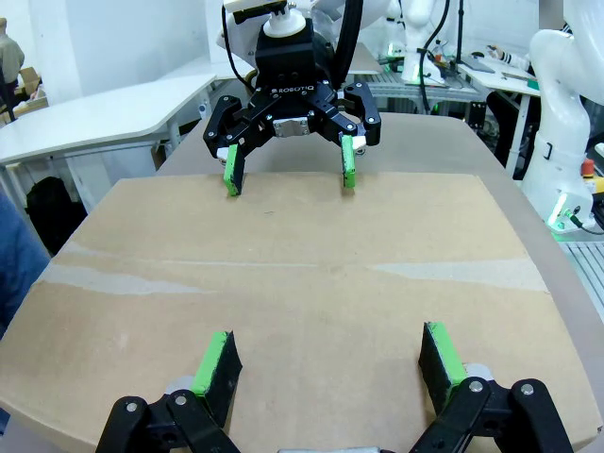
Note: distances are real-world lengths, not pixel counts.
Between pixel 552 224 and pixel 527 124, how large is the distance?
1290 millimetres

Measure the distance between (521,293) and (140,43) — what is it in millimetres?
2246

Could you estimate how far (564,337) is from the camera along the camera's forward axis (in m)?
0.13

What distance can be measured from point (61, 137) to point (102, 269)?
2.842ft

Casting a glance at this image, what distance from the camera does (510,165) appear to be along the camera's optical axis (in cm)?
158.6

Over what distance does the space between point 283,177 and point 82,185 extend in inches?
63.96

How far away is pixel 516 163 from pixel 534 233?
1549 millimetres

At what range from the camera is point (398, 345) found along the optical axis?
148 millimetres

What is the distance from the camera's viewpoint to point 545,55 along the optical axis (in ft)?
1.51

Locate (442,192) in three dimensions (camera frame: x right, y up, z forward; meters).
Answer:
(0.114, 0.031, 0.261)

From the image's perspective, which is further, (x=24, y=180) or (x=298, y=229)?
(x=24, y=180)

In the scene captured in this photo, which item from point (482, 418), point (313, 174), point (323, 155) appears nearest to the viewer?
point (482, 418)

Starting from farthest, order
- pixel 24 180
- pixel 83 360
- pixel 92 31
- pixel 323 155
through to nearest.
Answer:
pixel 24 180 → pixel 92 31 → pixel 323 155 → pixel 83 360

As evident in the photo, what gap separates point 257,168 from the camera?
523 millimetres

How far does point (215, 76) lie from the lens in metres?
1.08

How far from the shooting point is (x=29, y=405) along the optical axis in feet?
0.38

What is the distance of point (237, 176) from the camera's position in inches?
10.60

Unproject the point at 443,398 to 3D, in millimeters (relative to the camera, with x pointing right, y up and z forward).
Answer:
(49, -58, 102)

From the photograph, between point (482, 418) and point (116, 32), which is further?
point (116, 32)

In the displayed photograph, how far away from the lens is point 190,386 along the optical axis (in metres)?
0.10

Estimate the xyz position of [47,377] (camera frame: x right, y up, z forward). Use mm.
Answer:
(-131, -75, 130)

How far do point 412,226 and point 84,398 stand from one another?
0.22 metres

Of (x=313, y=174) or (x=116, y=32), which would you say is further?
(x=116, y=32)
